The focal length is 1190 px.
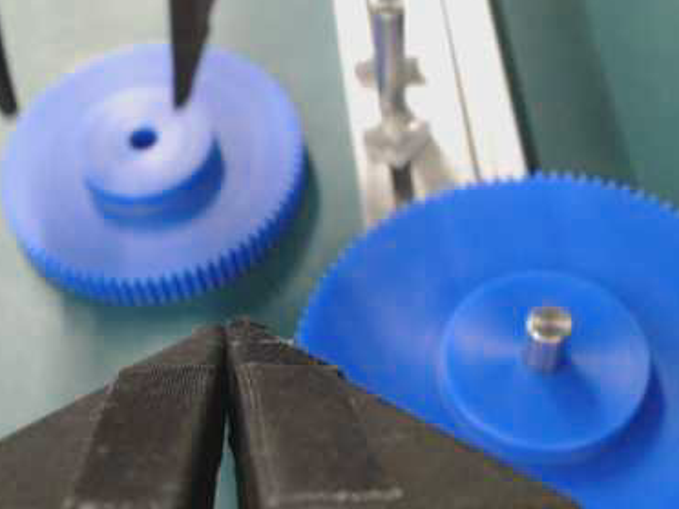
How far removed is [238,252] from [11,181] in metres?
0.10

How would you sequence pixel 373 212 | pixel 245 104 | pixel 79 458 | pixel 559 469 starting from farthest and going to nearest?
1. pixel 245 104
2. pixel 373 212
3. pixel 559 469
4. pixel 79 458

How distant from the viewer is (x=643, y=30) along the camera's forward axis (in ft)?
1.68

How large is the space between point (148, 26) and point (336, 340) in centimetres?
22.9

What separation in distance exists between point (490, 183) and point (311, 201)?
9.4cm

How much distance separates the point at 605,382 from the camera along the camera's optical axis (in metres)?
0.35

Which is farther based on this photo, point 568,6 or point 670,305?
point 568,6

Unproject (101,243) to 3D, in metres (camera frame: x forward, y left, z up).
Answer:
(0.452, 0.091, 0.004)

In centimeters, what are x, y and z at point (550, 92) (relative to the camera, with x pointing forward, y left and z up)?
(49.8, -8.6, 6.6)

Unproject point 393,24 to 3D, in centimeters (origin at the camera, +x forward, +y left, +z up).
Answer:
(41.4, -1.8, 7.8)

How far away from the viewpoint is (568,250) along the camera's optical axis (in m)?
0.39

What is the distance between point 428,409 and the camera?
36.0 centimetres

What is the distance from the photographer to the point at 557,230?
0.39 metres

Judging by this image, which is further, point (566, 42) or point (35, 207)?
point (566, 42)

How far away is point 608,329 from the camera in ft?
1.18

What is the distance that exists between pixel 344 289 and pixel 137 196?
0.11 meters

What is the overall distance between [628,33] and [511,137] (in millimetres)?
91

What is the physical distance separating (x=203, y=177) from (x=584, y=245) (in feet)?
0.49

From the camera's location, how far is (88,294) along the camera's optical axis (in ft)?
1.50

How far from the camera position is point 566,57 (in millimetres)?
508

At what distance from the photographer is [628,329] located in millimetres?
359

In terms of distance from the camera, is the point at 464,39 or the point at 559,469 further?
the point at 464,39

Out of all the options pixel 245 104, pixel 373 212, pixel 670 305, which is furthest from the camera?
pixel 245 104
